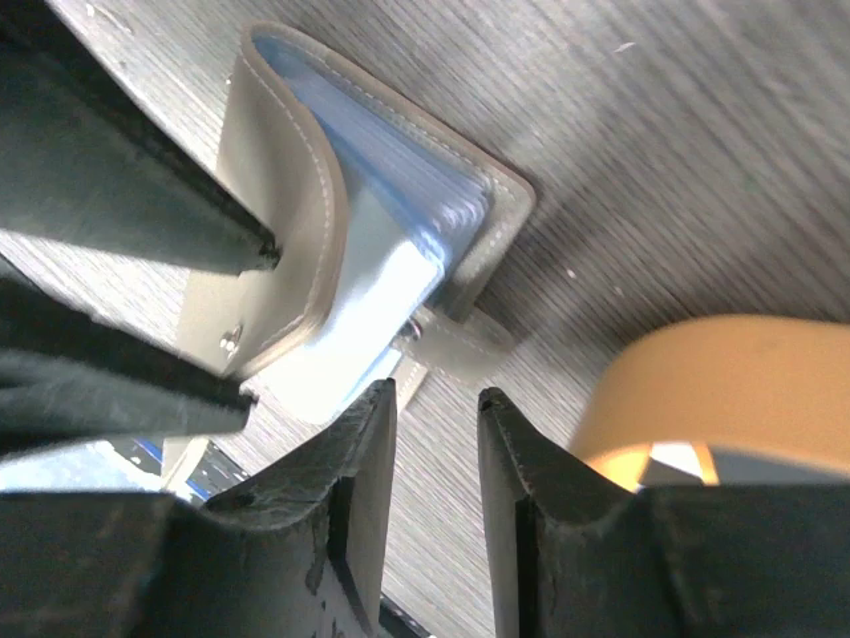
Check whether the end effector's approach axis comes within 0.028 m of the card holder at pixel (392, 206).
No.
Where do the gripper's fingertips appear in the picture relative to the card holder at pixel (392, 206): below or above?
Below.
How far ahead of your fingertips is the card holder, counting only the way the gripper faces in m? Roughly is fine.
0.02 m.
